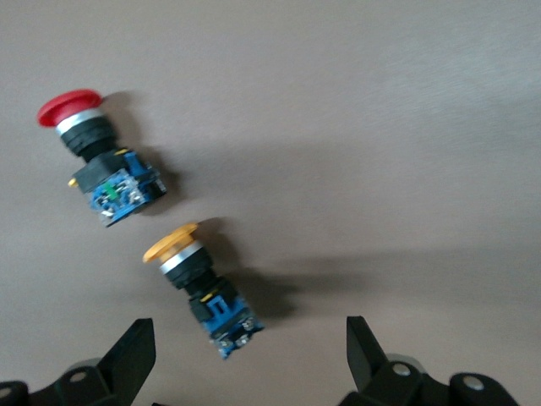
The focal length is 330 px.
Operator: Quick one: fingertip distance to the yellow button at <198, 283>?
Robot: around 4.5 cm
